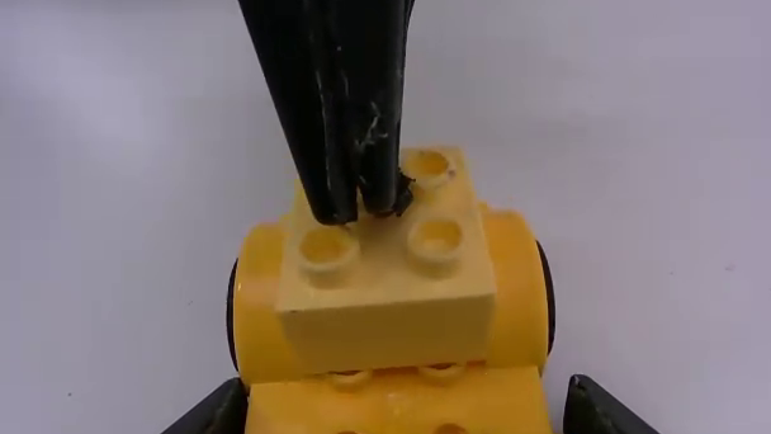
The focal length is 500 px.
- Starting a slow upward pan at the bottom of the picture, which would a viewer see before the other: the pale yellow block at x=387, y=296 or the yellow car at x=392, y=402?
Options: the yellow car | the pale yellow block
- the yellow car
- To drag a selection box from the center of the pale yellow block at x=387, y=296 to the center of the yellow car at x=392, y=402 in top-origin pixel coordinates, would the y displacement be positive or negative?
Options: negative | positive
- positive
